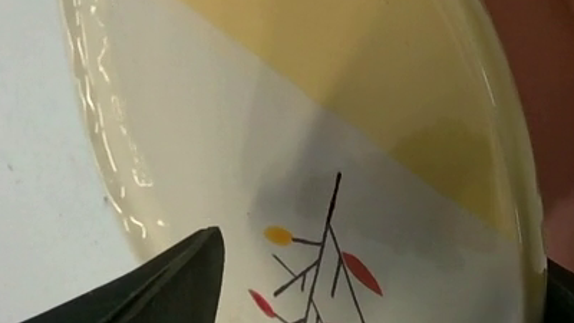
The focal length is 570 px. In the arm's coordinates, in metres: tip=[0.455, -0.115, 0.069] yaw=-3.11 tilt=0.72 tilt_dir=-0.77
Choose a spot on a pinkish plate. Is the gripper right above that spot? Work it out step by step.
Pinkish plate: at (558, 65)
Spot straight below the gripper: (433, 162)
Offset right in the image ≈ 0.038 m
Offset up in the image ≈ 0.040 m
Image right, in the arm's axes = (cos(yaw), sin(yaw)) = (cos(-3.11), sin(-3.11)) = (-1.000, -0.032)
Image up, in the arm's axes = (-sin(yaw), cos(yaw)) = (0.032, -1.000)
Move = offset right × image right + offset up × image up = 0.038 × (-1.000, -0.032) + 0.040 × (0.032, -1.000) = (-0.037, -0.041) m
Goal = tip + move = (0.455, -0.115) + (-0.037, -0.041) = (0.418, -0.156) m
Distance to move = √((-0.037)² + (-0.041)²) = 0.055 m
Lined up (within 0.02 m)? 0.055 ≥ 0.02, so no
